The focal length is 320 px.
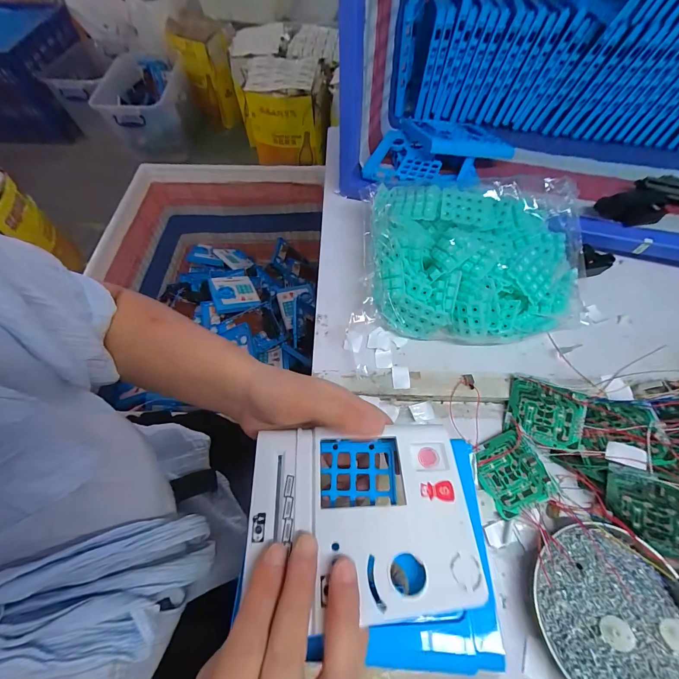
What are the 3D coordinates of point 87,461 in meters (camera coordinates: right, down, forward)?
(-0.158, 0.076, 0.201)

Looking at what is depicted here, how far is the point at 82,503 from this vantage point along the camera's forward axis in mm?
193

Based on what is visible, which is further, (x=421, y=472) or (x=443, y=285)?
(x=443, y=285)

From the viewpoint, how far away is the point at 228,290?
0.961m

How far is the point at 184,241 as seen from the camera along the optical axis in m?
1.215

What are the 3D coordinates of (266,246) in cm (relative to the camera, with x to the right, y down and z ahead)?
(-29.3, -37.5, 129.0)

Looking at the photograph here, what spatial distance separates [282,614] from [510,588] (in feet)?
0.833

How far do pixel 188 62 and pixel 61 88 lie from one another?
0.640m

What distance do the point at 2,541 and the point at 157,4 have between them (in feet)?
7.721

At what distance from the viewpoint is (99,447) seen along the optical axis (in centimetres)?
21.4

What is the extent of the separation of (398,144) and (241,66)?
4.268ft

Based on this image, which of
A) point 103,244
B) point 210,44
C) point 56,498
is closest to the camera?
point 56,498

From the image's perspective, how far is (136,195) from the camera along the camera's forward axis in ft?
3.457

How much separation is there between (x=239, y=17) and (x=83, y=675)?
2.206 m

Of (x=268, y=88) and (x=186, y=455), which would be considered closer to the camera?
(x=186, y=455)

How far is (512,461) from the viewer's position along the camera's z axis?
1.132 feet

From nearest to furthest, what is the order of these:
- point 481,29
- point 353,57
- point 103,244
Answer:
1. point 353,57
2. point 481,29
3. point 103,244

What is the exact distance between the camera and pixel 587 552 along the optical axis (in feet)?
1.016

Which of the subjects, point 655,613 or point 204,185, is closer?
point 655,613

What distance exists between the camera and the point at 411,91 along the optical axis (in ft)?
2.240

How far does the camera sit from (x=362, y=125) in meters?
0.505

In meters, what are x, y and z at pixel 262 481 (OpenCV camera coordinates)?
(-0.053, 0.098, 0.219)

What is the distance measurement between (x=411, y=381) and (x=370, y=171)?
36.7 cm
